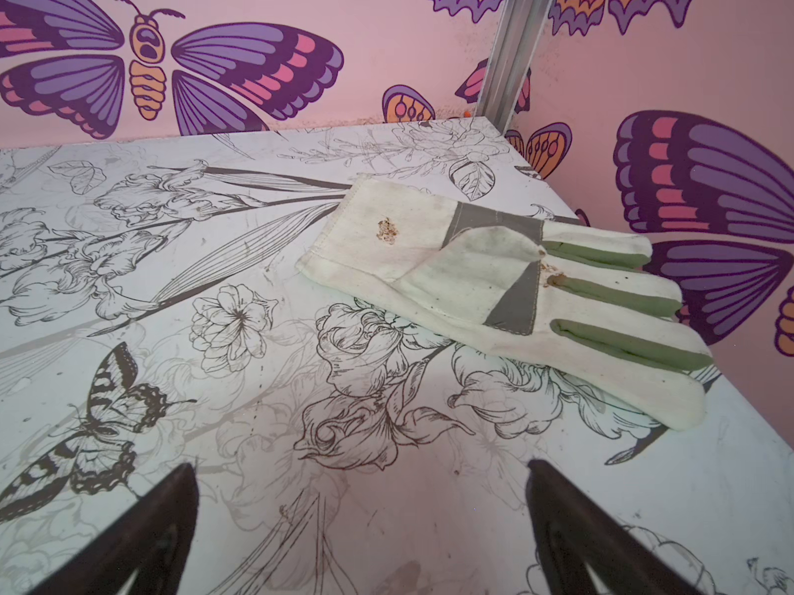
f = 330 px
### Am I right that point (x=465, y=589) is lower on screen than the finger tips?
Yes.

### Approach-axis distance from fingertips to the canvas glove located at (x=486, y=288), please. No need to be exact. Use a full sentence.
In the pointing direction, the distance still to close between the jaws and the canvas glove located at (x=486, y=288) is 12 cm.

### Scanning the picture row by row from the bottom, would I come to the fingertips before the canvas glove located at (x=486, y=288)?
Yes.

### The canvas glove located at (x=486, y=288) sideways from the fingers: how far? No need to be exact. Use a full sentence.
To be in line with the canvas glove located at (x=486, y=288), the fingertips should slide 7 cm right.

